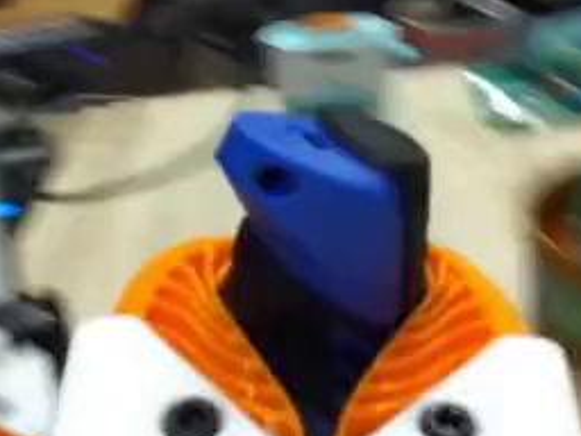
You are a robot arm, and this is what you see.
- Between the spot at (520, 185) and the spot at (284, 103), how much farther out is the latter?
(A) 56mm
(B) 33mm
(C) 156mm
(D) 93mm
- (C)
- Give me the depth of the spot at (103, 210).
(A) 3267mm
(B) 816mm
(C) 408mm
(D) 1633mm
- (B)
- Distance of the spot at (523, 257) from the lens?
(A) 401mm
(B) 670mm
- (B)
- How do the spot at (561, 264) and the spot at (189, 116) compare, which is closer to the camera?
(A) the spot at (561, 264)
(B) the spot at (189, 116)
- (A)
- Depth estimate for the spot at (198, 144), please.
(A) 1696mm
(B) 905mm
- (B)
